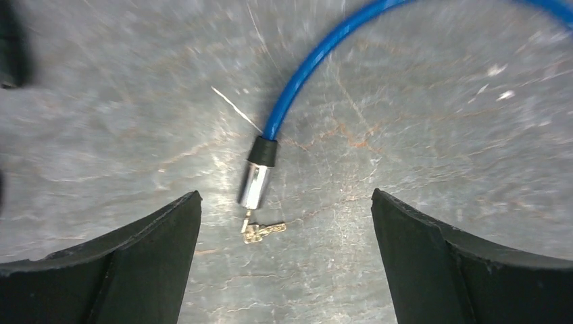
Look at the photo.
How far in front of the tool tip does the key at 253,229 sit along the tool axis, ignoring sideways offset in inches?
2 inches ahead.
Is the key at 253,229 left or right of the robot hand?
Looks like left.
